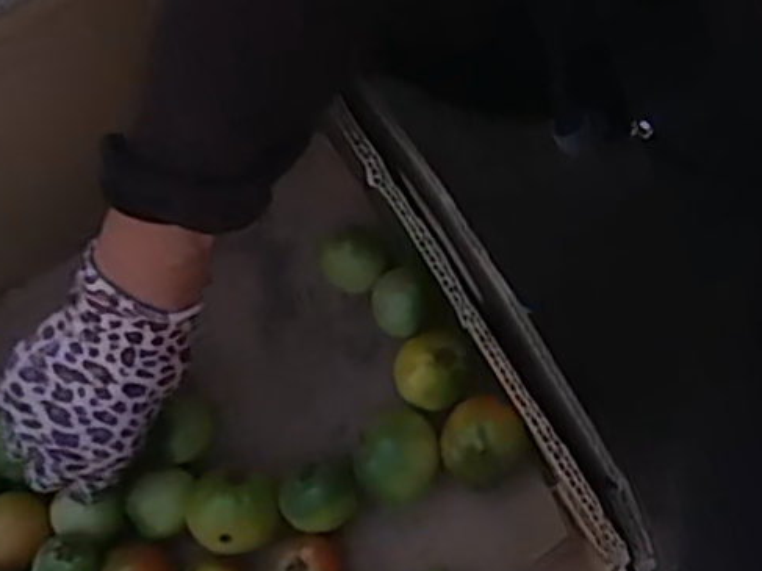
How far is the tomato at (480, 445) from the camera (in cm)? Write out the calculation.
Opposite edges: (439, 441), (531, 441)
Real size ≈ 5.1 cm
Apparent size = 531 - 439 = 92 px
Focal length ≈ 960 px
Distance from the camera = focal length * real size / apparent size = 960 * 5.1 / 92 = 53.2 cm
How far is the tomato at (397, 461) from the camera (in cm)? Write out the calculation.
Opposite edges: (397, 408), (397, 504)
Real size ≈ 5.3 cm
Apparent size = 504 - 408 = 96 px
Distance from the camera = focal length * real size / apparent size = 960 * 5.3 / 96 = 53.0 cm
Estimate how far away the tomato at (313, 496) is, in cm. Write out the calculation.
Opposite edges: (277, 496), (358, 496)
Real size ≈ 4.5 cm
Apparent size = 358 - 277 = 81 px
Distance from the camera = focal length * real size / apparent size = 960 * 4.5 / 81 = 53.3 cm
